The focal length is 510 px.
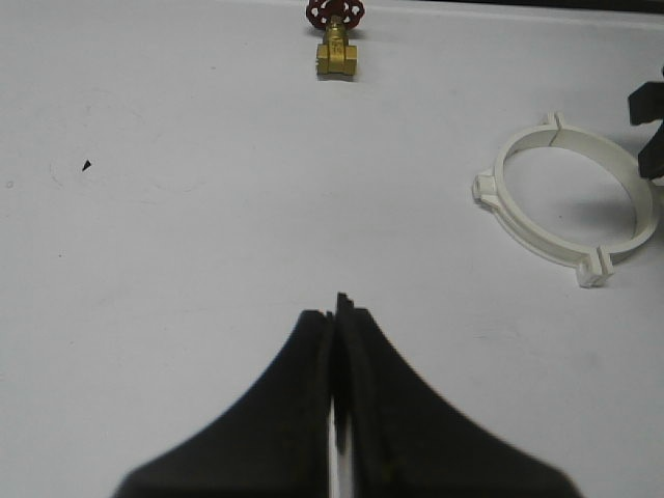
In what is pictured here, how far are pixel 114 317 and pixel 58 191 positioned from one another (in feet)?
0.36

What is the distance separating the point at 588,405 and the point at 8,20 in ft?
1.81

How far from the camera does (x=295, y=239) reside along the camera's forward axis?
1.175 ft

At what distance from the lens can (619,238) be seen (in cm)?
38.4

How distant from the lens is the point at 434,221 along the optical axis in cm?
37.7

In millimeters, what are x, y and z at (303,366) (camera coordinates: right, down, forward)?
(-5, 26, 93)

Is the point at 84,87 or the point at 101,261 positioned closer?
the point at 101,261

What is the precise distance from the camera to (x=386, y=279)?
0.35 metres

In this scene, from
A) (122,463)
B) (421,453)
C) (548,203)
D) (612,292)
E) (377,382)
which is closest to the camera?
(421,453)

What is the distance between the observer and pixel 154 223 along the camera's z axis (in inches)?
14.00

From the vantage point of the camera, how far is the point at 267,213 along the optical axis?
0.37 meters

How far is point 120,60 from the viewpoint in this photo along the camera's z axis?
44.2 centimetres

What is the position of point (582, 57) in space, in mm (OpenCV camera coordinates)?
(243, -164, 499)

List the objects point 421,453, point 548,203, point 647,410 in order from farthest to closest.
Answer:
point 548,203 > point 647,410 > point 421,453

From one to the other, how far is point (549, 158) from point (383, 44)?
18.6cm

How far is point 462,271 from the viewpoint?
0.36m

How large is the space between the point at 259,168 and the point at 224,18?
0.19 meters

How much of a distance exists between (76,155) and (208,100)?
0.362 feet

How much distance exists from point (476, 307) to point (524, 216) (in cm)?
7.7

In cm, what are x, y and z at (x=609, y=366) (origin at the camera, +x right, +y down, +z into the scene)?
(17.6, 9.0, 32.7)

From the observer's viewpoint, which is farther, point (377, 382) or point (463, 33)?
point (463, 33)

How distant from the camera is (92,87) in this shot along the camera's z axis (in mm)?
421

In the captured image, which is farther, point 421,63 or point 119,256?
point 421,63
